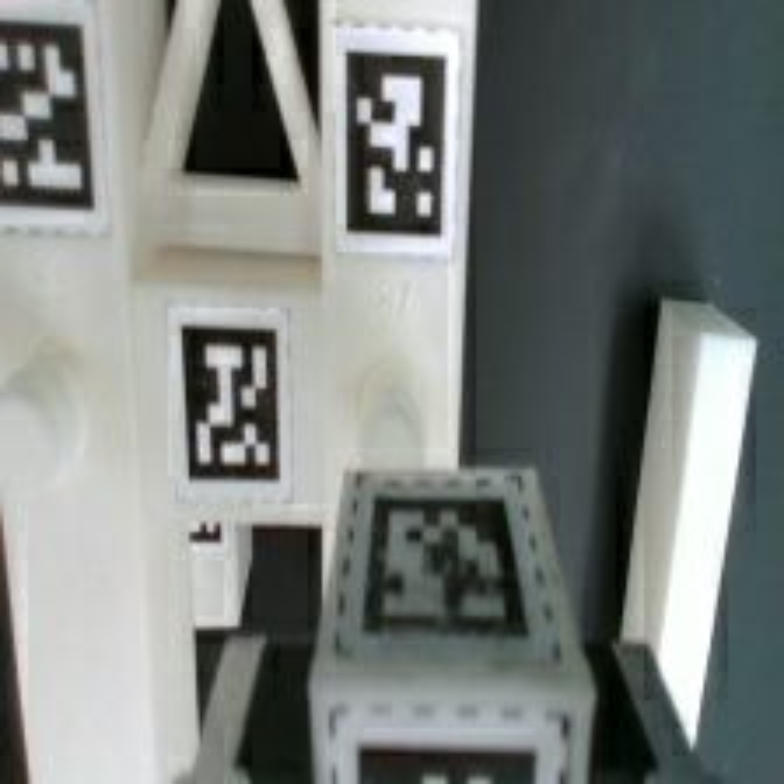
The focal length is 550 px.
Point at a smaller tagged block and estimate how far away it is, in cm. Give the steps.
Pixel: (449, 652)
Opposite edges: (323, 626), (572, 626)
Apparent size = 572 − 323 = 249 px
True size ≈ 2.9 cm
Depth = focal length × true size / apparent size = 550 × 2.9 / 249 = 6.4 cm
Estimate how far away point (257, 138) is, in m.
0.207
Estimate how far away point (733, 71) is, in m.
0.208
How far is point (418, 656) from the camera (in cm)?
6.2
